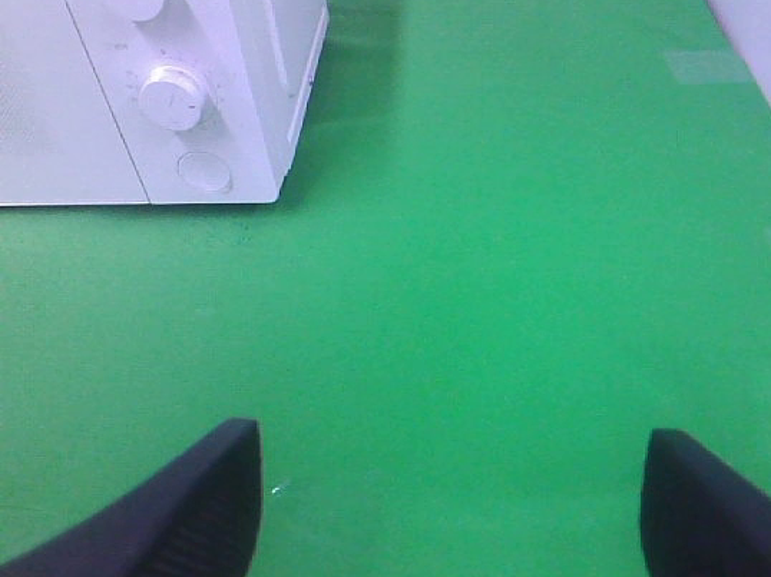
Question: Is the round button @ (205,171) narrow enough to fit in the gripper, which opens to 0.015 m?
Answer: no

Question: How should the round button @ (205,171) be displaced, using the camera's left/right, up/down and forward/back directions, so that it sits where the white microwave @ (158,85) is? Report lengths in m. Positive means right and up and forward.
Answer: [-0.005, 0.041, -0.064]

